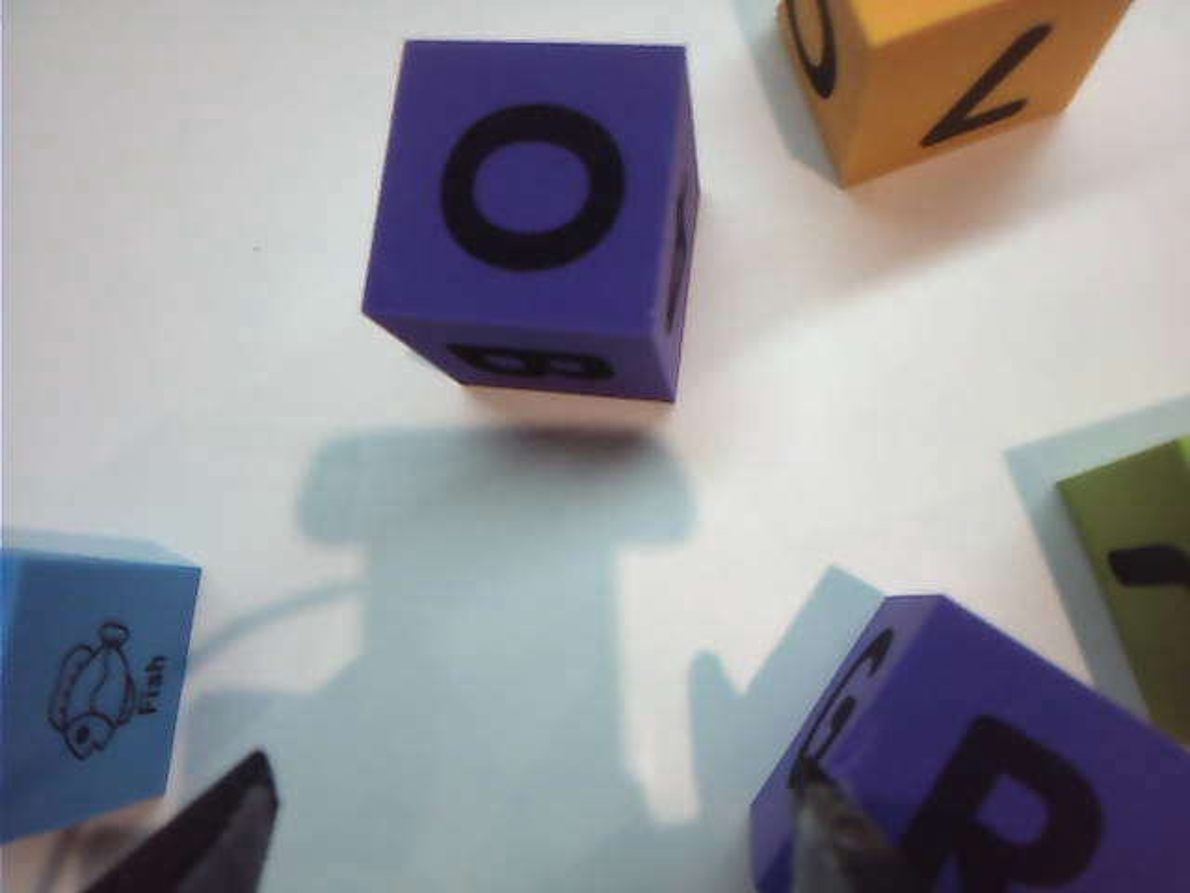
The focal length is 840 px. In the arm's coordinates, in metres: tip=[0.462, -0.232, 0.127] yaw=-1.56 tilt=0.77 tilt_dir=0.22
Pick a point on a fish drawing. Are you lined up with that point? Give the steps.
Fish drawing: pixel (84, 679)
Where the gripper would land if lowered straight down: (640, 731)
Offset right in the picture ≈ -0.101 m
Offset up in the picture ≈ 0.008 m
Picture right, in the arm's axes = (cos(yaw), sin(yaw)) = (cos(-1.56), sin(-1.56)) = (0.011, -1.000)
Picture up, in the arm's axes = (-sin(yaw), cos(yaw)) = (1.000, 0.011)
Move = offset right × picture right + offset up × picture up = -0.101 × (0.011, -1.000) + 0.008 × (1.000, 0.011) = (0.007, 0.101) m
Target = tip + move = (0.462, -0.232) + (0.007, 0.101) = (0.469, -0.131) m
Length of the move = √(0.007² + 0.101²) = 0.101 m
Lined up (within 0.02 m)? 0.101 ≥ 0.02, so no
